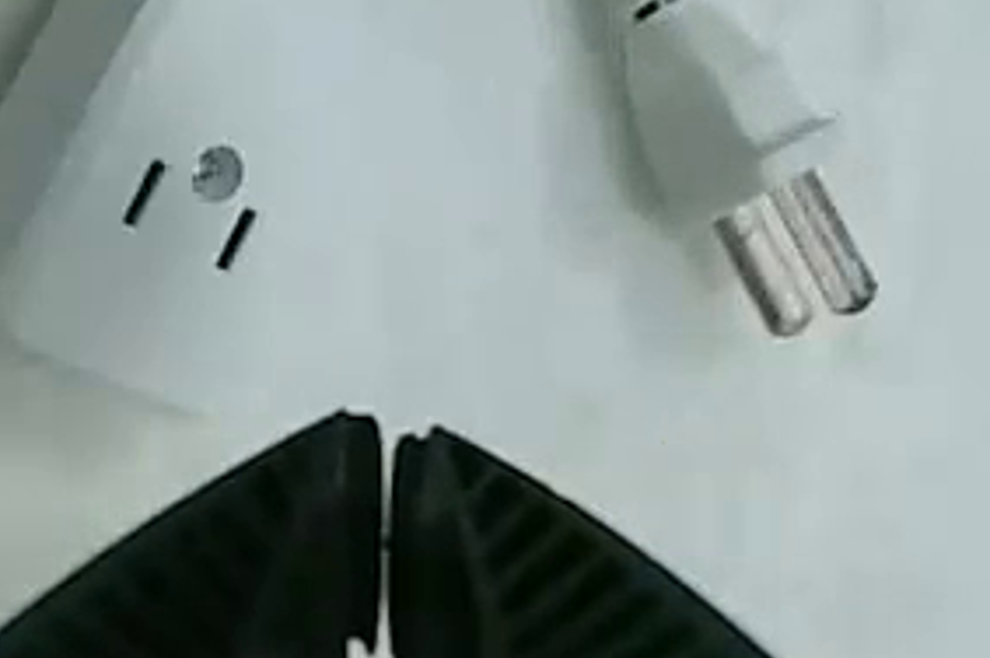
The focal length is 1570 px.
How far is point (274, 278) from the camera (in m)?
0.159
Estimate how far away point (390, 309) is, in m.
0.178
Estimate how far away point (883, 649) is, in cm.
19.1
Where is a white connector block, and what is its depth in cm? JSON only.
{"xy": [152, 232], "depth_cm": 15.1}
